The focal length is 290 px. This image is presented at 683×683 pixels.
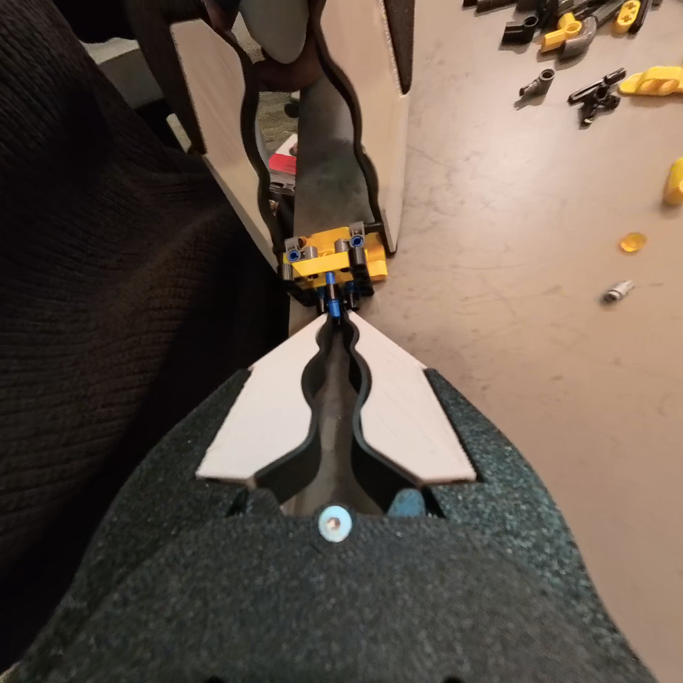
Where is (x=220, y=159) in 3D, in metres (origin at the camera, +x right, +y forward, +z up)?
(-0.054, 0.128, 0.081)

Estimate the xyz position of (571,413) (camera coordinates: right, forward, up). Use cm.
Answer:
(9.9, 12.4, -3.1)

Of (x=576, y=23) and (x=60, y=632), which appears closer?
(x=60, y=632)

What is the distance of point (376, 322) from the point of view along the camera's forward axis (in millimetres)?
151

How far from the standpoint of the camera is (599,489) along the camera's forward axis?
0.116 meters

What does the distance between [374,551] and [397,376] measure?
52mm

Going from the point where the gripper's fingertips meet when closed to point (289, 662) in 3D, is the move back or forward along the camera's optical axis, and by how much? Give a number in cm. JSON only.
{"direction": "back", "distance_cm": 11.5}

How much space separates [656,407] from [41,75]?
0.316 meters

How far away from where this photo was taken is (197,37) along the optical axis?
10.8 cm

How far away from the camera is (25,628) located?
0.138 meters

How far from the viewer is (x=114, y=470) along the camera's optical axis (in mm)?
146

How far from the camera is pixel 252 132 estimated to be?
0.438 ft

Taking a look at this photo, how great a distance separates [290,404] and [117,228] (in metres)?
0.166

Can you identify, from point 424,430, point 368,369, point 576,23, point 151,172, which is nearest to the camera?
point 424,430

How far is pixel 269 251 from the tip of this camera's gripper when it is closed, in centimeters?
5.1

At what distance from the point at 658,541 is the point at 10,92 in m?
0.326

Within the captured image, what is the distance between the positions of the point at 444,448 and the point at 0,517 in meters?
0.156

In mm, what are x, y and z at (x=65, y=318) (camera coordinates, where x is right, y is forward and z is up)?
(-129, 134, 11)

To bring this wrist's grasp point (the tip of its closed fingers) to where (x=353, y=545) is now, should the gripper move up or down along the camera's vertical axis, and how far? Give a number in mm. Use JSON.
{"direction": "down", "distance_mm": 50}

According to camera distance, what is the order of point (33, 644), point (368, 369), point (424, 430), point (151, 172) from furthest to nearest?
1. point (151, 172)
2. point (368, 369)
3. point (424, 430)
4. point (33, 644)

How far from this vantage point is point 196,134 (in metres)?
0.124

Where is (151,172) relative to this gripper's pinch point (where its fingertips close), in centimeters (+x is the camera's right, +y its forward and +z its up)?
(-13.6, 5.2, 10.6)

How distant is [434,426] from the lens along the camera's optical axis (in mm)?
76

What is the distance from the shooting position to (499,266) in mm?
143

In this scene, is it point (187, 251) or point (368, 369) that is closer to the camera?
point (368, 369)

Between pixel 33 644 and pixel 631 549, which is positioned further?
pixel 631 549

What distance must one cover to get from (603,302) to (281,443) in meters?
0.151
